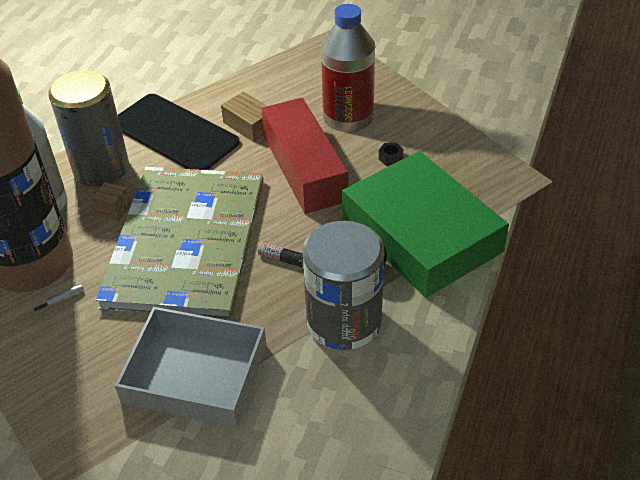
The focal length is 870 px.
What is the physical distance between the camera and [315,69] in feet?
3.783

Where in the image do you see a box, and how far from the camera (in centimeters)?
(426,222), 89.1 centimeters

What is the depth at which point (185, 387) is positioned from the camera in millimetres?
809

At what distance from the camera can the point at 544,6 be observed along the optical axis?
48.95 inches

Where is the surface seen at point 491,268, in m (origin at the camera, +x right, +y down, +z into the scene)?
(0.179, 0.030, 0.904)

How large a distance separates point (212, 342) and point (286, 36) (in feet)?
1.748

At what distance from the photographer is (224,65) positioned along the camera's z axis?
1166 mm

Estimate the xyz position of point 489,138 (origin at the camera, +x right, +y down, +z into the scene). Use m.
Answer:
(0.204, -0.122, 1.046)

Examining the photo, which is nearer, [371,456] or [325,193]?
[371,456]

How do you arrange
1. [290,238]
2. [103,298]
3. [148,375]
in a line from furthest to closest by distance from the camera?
[290,238] > [103,298] > [148,375]

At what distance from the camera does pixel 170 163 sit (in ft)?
3.383

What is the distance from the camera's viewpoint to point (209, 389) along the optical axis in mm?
806

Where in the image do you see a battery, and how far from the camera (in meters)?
(280, 254), 0.908 meters

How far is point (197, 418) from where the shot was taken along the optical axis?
78.7 cm

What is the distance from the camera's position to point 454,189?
0.923 metres

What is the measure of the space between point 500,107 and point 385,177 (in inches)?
9.29

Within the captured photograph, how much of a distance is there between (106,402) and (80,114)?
314 millimetres

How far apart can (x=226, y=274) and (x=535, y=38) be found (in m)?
0.583

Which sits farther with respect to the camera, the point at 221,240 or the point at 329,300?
the point at 221,240
